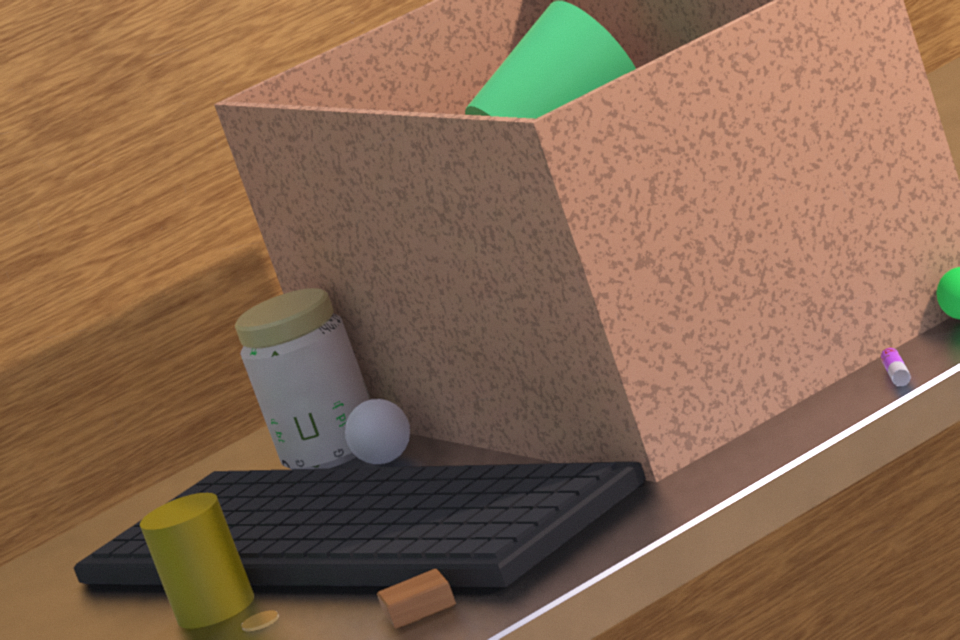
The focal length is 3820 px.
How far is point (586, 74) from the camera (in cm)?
234.9
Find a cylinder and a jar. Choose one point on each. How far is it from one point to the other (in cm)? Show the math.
Cylinder: at (197, 560), depth ≈ 216.6 cm
Jar: at (302, 376), depth ≈ 235.3 cm
Difference across the image ≈ 11.4 cm
Depth difference = 235.3 - 216.6 = 18.7 cm
Total distance = sqrt(difference across the image^2 + depth difference^2) = sqrt(11.4^2 + 18.7^2) = 21.9 cm
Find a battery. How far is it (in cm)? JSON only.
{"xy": [895, 367], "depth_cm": 217.1}
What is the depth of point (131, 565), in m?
2.282
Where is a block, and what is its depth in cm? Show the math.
Position in the image: (416, 598)
Edges: (384, 611), (448, 585)
Size in the image = sqrt((448 - 384)^2 + (611 - 585)^2) = 69 px
True size ≈ 3.7 cm
Depth = focal length * true size / size in the image = 3820 * 3.7 / 69 = 204.8 cm
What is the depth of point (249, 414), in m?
2.754
